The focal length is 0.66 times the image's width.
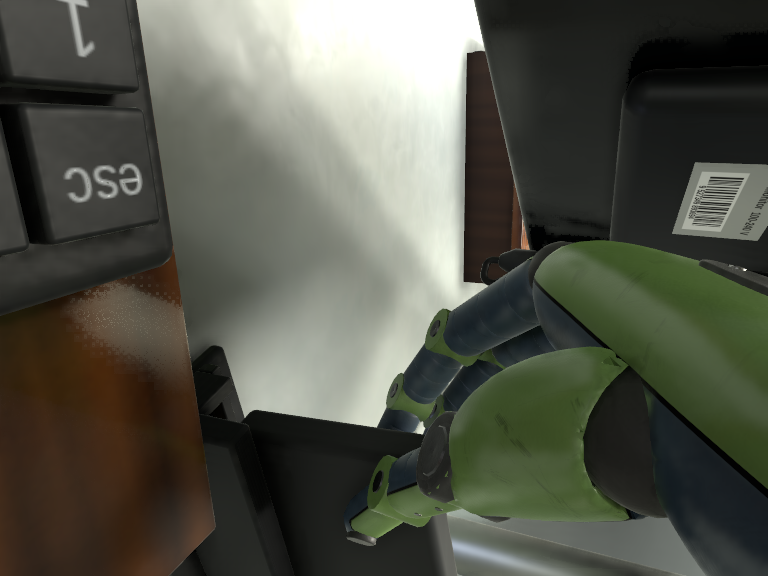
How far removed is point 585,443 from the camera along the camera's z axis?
3.04 inches

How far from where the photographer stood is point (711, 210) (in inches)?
10.07

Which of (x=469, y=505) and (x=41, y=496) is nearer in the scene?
(x=41, y=496)

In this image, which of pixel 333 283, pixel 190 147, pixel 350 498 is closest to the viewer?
pixel 350 498

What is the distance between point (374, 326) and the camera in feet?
1.339

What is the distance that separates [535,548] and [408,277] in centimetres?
24.7

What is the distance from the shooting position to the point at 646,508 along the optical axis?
0.073 m

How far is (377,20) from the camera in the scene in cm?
36.6

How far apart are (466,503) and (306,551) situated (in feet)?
0.429

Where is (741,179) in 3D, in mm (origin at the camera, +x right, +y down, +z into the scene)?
(160, -48, 228)

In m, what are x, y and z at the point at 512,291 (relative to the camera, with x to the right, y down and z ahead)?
(0.034, 0.001, 0.136)

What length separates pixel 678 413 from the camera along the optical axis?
64 mm

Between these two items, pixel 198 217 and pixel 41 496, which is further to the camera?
pixel 198 217

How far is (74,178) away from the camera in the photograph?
2.57 inches

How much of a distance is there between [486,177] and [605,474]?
0.586 meters

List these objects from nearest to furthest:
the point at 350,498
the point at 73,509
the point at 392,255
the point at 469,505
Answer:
the point at 73,509 < the point at 469,505 < the point at 350,498 < the point at 392,255

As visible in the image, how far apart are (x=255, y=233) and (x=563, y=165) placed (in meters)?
0.174

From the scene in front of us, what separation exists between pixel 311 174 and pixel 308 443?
0.170 meters

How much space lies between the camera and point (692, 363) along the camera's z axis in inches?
2.59

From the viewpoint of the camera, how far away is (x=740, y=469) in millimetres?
55

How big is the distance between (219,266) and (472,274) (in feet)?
1.569

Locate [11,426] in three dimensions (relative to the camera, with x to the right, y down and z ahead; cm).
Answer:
(-5.9, 2.2, 8.1)

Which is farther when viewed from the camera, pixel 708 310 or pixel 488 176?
pixel 488 176
